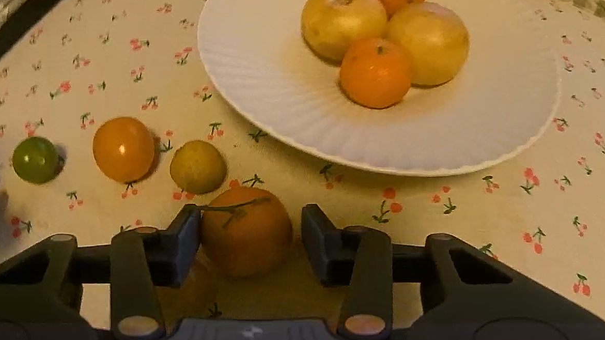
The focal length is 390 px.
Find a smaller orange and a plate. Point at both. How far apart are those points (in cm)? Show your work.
Smaller orange: at (375, 70), depth ≈ 17.8 cm
Plate: at (476, 121), depth ≈ 16.5 cm
Offset in the image plane ≈ 5.6 cm
Depth offset = 17.8 - 16.5 = 1.3 cm
Distance = sqrt(offset in the image plane^2 + depth offset^2) = sqrt(5.6^2 + 1.3^2) = 5.7 cm
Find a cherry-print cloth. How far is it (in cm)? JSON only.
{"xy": [573, 212], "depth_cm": 15.4}
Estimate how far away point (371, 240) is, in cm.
9.0
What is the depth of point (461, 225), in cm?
16.0
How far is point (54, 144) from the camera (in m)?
0.22
